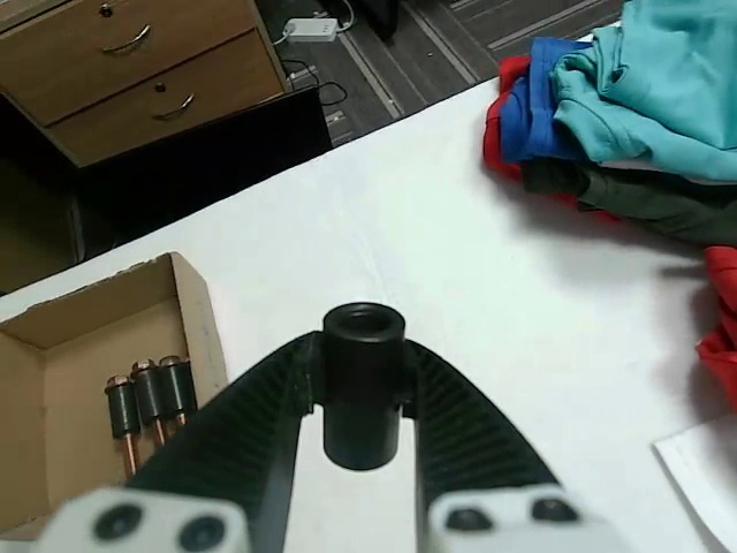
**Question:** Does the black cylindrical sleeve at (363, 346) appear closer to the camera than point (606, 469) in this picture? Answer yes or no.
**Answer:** yes

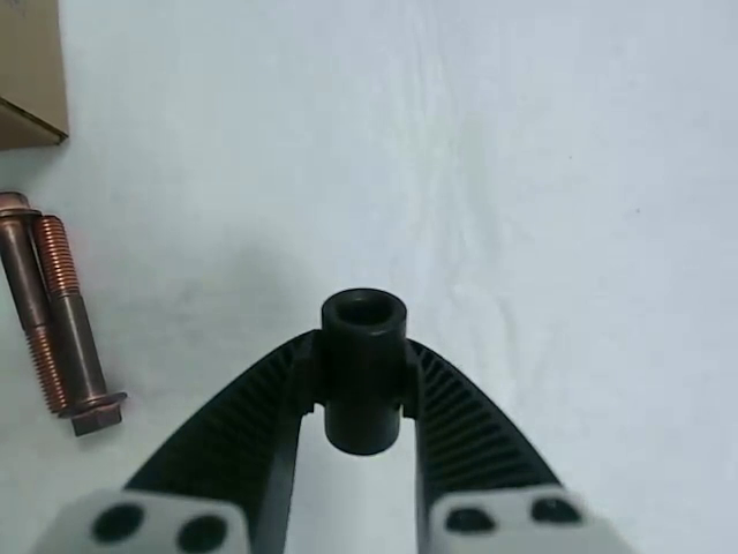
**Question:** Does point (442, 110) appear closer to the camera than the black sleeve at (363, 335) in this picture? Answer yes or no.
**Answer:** no

